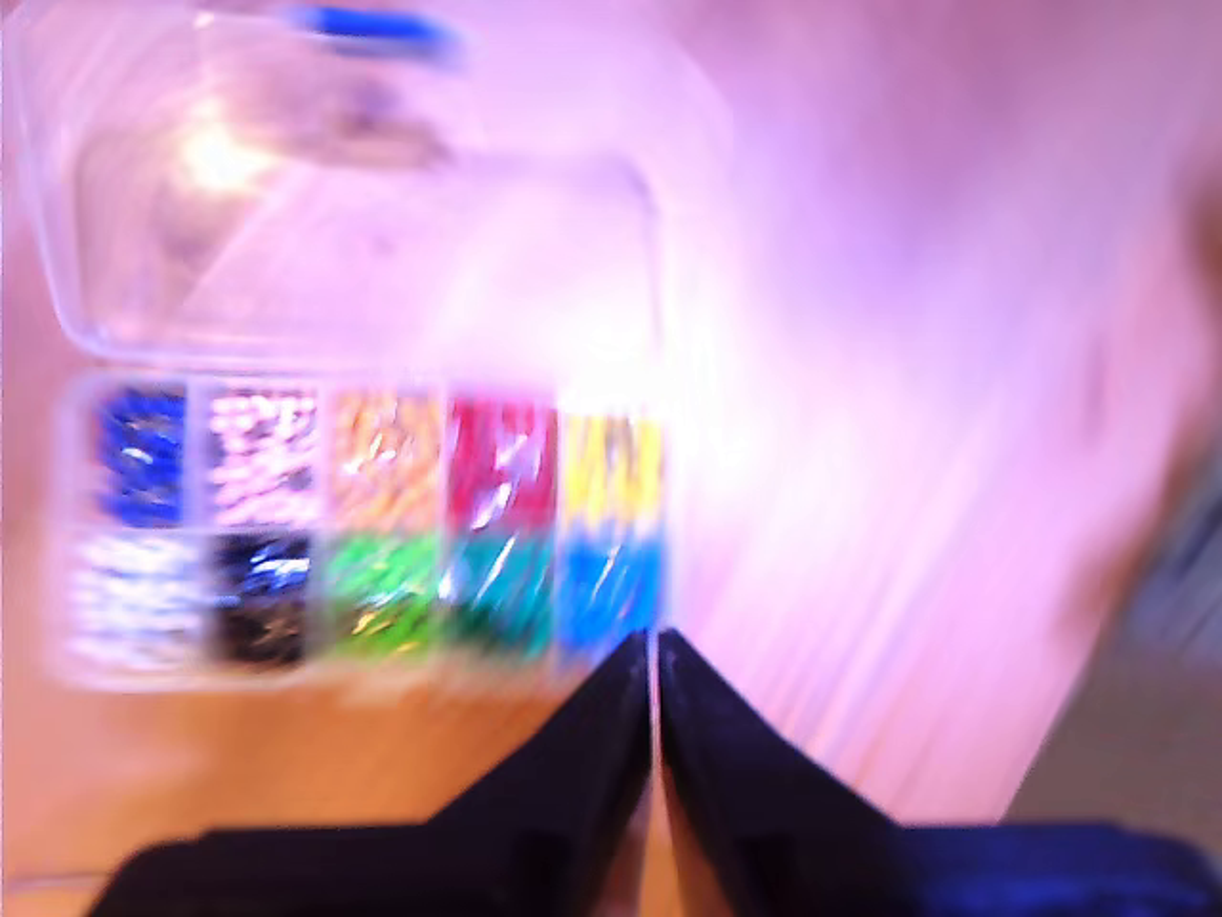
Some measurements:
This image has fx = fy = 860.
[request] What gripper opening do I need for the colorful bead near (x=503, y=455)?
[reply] The colorful bead near (x=503, y=455): about 2.3 centimeters.
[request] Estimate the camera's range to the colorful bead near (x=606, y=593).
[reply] Approximately 19.1 centimeters.
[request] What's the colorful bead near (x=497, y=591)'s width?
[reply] Approximately 2.4 centimeters.
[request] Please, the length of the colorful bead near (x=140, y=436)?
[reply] Probably 2.9 centimeters.
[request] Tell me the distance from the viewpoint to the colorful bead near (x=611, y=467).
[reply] The camera is 19.2 centimeters from the colorful bead near (x=611, y=467).
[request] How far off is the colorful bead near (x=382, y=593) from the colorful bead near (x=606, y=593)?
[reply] Straight line: 4.8 centimeters.
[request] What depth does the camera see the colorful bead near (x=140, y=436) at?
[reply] That's 18.3 centimeters.
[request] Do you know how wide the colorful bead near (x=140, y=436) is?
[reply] I'd put it at 1.7 centimeters.
